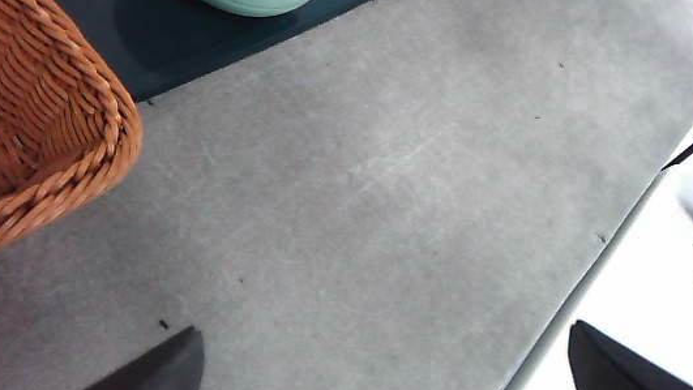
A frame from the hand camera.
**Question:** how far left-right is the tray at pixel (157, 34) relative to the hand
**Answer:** 5.3 inches left.

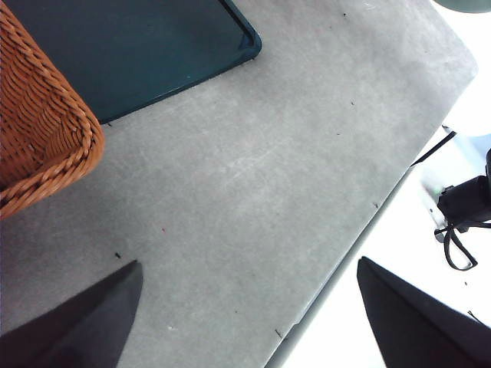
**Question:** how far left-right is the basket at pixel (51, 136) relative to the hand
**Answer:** 6.0 inches left.

